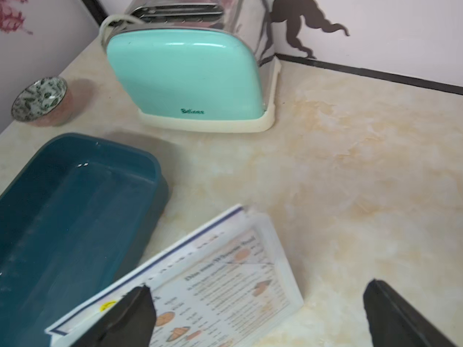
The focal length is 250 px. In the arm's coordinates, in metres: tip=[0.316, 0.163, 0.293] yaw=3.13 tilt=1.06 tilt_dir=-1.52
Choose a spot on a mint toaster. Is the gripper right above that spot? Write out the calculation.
Mint toaster: at (188, 44)
Spot straight below the gripper: (284, 324)
Error right in the image: about -0.111 m
Error up in the image: about 0.301 m
Image right, in the arm's axes = (cos(yaw), sin(yaw)) = (cos(3.13), sin(3.13)) = (-1.000, 0.012)
Image up, in the arm's axes = (-sin(yaw), cos(yaw)) = (-0.012, -1.000)
Move = error right * image right + error up * image up = -0.111 * (-1.000, 0.012) + 0.301 * (-0.012, -1.000) = (0.107, -0.302) m
Goal = tip + move = (0.316, 0.163) + (0.107, -0.302) = (0.423, -0.139) m
Distance to move = sqrt(0.107^2 + (-0.302)^2) = 0.320 m
Lined up (within 0.02 m)? 0.320 >= 0.02, so no
